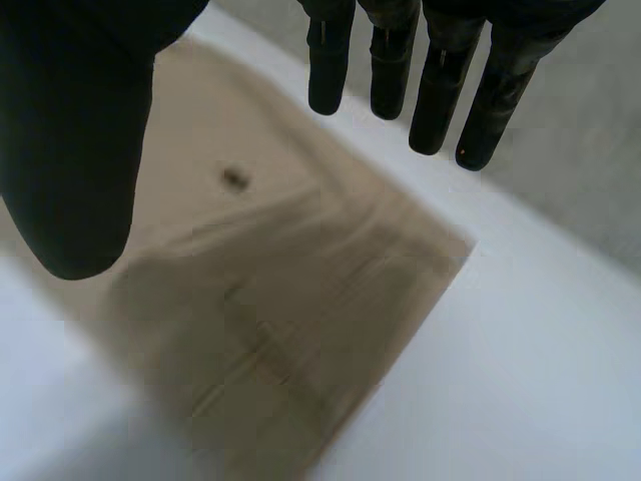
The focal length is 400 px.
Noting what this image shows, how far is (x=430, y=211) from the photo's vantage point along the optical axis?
0.423 meters

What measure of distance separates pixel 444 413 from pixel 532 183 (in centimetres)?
45.9

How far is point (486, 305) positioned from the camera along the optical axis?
317 mm

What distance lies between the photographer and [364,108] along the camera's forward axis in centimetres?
63.1

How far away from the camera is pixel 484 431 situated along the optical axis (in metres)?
0.208

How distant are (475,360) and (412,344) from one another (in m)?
0.050

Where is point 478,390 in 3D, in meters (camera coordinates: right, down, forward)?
(0.095, 0.090, 0.231)

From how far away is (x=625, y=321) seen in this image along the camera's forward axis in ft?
1.469

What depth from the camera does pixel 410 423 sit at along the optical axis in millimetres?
190

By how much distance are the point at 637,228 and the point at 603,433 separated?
1.210 ft

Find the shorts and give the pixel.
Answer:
(301, 302)

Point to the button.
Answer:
(235,179)

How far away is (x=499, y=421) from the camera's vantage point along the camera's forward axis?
0.716 ft

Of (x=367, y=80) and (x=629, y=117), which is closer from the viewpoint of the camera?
(x=629, y=117)

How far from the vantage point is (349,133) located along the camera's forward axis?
0.507 meters

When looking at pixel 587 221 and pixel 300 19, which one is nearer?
pixel 587 221

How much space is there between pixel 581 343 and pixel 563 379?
0.267 feet

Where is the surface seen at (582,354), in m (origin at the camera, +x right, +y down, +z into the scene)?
(0.223, 0.098, 0.328)
